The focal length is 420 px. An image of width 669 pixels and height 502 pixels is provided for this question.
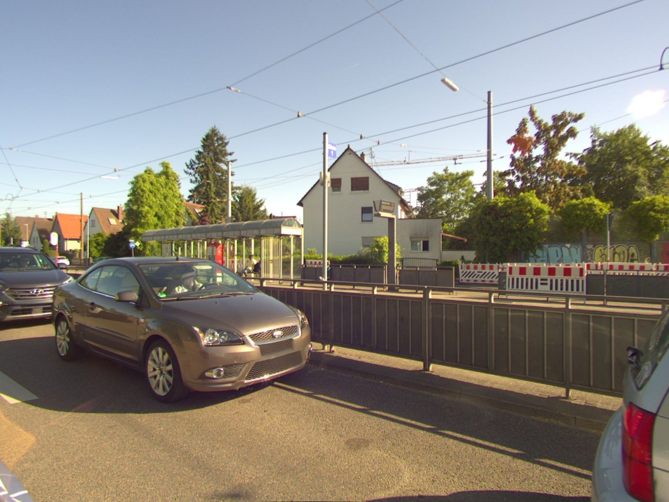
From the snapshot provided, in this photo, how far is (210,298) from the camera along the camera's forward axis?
4715mm

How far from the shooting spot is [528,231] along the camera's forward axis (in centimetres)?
2203

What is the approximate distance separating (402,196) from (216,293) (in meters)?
43.7

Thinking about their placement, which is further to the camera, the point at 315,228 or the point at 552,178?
the point at 315,228

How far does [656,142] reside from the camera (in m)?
42.2

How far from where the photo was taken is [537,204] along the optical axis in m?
22.0

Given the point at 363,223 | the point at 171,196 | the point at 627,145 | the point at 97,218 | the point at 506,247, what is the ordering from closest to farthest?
the point at 506,247
the point at 363,223
the point at 627,145
the point at 171,196
the point at 97,218

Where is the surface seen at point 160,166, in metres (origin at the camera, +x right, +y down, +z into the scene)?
(-22.15, -10.43, 52.15)

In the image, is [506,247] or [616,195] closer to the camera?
[506,247]

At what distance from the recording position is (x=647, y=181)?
40.5 m

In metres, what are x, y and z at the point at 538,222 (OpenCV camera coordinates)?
(10.65, -1.44, 22.37)

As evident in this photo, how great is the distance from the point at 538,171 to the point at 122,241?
159 ft

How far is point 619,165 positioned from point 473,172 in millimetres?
18524

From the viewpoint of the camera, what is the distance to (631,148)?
41.8 metres

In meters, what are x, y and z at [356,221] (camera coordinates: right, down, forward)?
(2.07, -2.67, 39.51)

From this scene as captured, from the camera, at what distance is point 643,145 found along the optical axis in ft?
136

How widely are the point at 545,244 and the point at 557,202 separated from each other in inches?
302

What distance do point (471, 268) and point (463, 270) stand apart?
17.5 inches

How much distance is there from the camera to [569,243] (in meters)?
21.6

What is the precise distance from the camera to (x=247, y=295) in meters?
5.18

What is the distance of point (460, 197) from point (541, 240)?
40043 mm

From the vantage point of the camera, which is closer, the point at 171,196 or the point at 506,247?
the point at 506,247

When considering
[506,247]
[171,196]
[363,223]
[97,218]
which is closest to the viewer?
[506,247]
